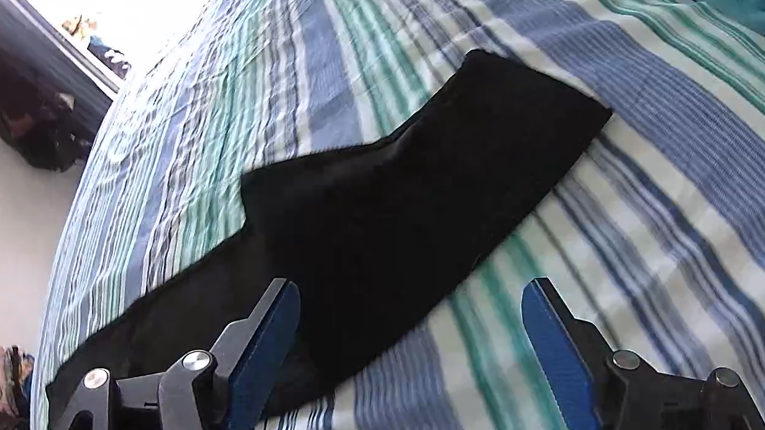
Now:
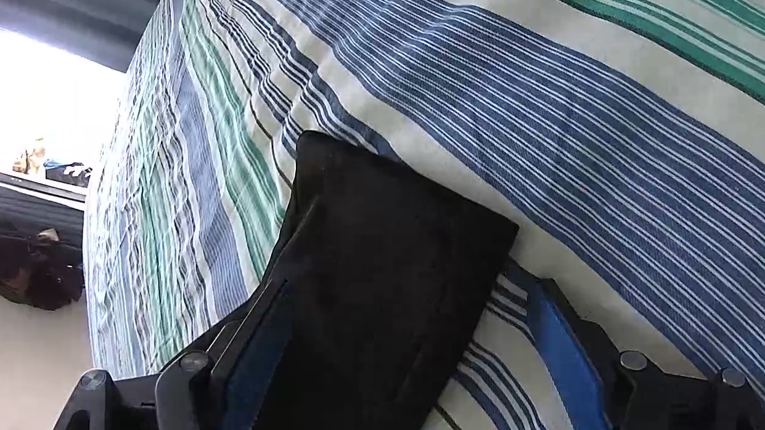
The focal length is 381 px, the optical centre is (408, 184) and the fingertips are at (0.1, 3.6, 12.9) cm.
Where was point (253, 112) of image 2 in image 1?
[409, 35]
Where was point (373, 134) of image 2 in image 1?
[529, 64]
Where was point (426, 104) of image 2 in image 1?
[568, 58]
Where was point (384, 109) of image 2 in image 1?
[538, 54]
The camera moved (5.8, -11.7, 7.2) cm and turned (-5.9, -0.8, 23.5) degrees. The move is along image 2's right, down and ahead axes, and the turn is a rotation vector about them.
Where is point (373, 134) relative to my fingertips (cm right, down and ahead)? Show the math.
Same point in image 1: (529, 64)
Lens distortion: too large to triangulate
Depth: about 17.3 cm
Right of the camera = (x - centre x) * depth / focal length = (373 - 408) * 17.3 / 381 = -1.6 cm
Down from the camera = (y - centre y) * depth / focal length = (134 - 184) * 17.3 / 381 = -2.3 cm
From the fingertips = (right, down, depth) - fingertips = (-1.6, -2.3, 17.3) - (0.1, 3.6, 12.9) = (-1.7, -5.9, 4.4) cm
Would the fingertips close on that exact spot? no
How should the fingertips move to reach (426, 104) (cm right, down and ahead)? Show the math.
Same point in image 1: (568, 58)
Lens distortion: too large to triangulate
Depth: about 15.5 cm
Right of the camera = (x - centre x) * depth / focal length = (426 - 408) * 15.5 / 381 = 0.7 cm
Down from the camera = (y - centre y) * depth / focal length = (104 - 184) * 15.5 / 381 = -3.3 cm
From the fingertips = (right, down, depth) - fingertips = (0.7, -3.3, 15.5) - (0.1, 3.6, 12.9) = (0.6, -6.9, 2.6) cm
Would the fingertips close on that exact spot? no
